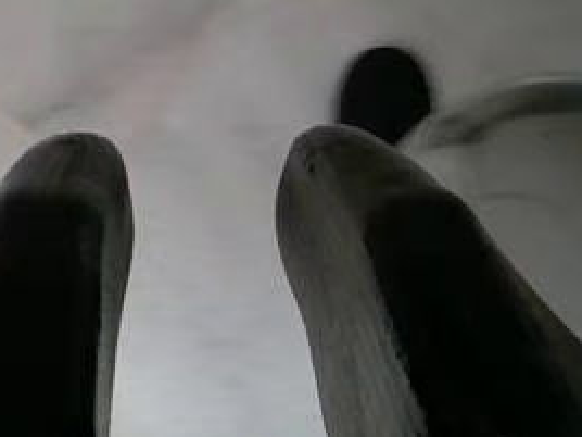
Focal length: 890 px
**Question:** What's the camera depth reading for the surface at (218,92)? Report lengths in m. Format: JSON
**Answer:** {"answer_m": 0.665}

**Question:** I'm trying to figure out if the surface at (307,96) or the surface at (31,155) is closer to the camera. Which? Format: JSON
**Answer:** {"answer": "surface at (31,155)"}

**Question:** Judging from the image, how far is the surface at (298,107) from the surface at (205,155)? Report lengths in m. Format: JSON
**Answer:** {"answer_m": 0.078}

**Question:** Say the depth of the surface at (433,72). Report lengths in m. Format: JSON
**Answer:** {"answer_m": 0.670}

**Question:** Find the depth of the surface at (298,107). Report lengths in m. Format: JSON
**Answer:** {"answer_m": 0.667}

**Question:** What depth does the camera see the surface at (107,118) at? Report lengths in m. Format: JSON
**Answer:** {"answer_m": 0.669}

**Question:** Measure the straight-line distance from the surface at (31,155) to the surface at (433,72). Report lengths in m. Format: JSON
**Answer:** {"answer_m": 0.594}

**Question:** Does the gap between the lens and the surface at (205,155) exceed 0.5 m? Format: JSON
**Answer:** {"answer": true}

